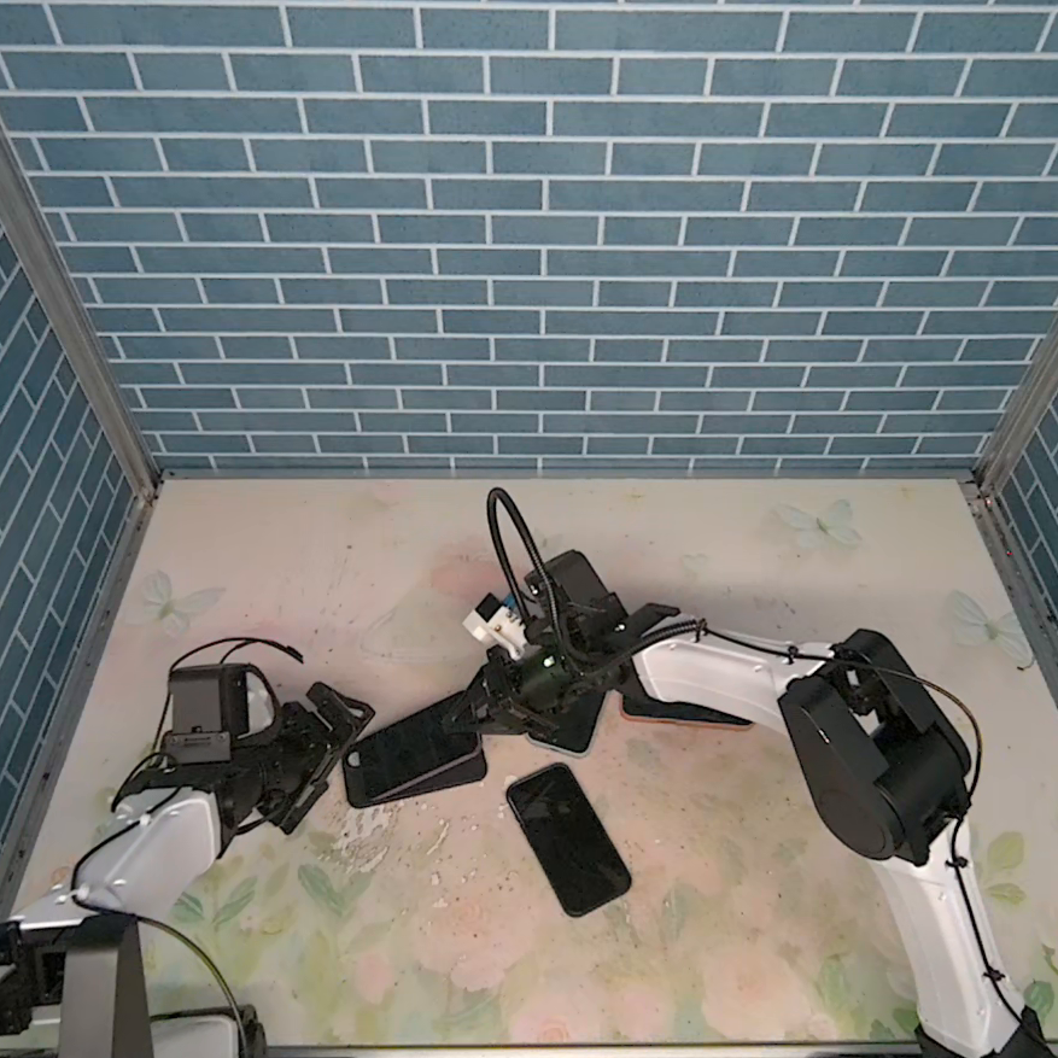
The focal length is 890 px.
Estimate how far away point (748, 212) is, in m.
0.976
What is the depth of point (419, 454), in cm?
125.3
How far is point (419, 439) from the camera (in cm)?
123.6
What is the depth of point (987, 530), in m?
1.219
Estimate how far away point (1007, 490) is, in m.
1.252
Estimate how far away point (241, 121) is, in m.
0.894
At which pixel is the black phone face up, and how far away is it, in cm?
(579, 864), 88.7 cm
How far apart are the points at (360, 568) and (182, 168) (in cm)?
49.2
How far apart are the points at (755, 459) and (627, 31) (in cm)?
60.0
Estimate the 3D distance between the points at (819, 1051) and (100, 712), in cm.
82.5
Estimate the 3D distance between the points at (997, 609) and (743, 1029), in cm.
60.9
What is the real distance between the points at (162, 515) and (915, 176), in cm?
101.3
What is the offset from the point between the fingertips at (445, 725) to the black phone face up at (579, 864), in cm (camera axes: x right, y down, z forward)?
13.6, 13.4, -2.4
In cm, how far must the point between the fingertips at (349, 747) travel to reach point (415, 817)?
10.1
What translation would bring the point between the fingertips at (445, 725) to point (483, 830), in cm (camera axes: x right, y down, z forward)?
3.8, 10.8, 0.1
